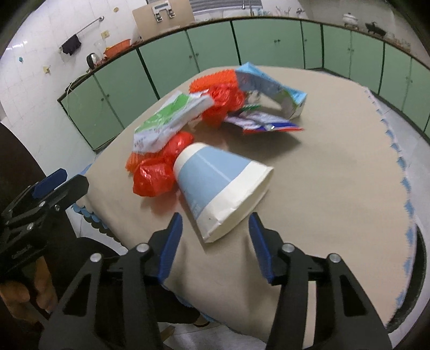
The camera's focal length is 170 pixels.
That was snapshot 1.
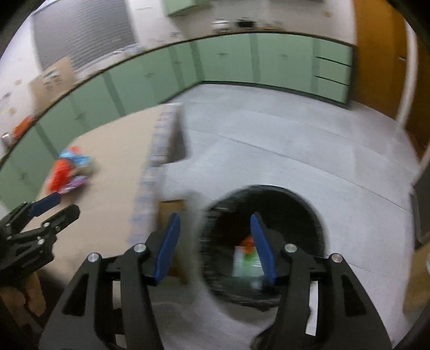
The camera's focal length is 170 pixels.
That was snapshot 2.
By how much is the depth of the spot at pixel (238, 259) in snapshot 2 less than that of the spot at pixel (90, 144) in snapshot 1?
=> 83.5 centimetres.
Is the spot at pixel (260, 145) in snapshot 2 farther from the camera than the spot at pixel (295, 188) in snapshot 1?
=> Yes.
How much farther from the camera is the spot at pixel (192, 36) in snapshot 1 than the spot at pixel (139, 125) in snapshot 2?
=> 59.2 centimetres.
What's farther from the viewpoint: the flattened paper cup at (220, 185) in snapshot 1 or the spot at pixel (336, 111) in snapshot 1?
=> The spot at pixel (336, 111) in snapshot 1.
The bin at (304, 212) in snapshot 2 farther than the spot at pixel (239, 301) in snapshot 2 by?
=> 13.3 centimetres.
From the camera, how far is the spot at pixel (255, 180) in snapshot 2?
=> 86.0 centimetres.
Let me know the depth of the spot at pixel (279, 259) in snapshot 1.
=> 7.1 centimetres.
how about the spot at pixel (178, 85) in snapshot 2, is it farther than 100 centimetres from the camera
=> Yes.
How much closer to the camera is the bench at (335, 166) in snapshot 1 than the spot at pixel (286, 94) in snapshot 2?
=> 144.9 centimetres.
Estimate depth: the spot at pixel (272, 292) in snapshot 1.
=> 10.3 centimetres.
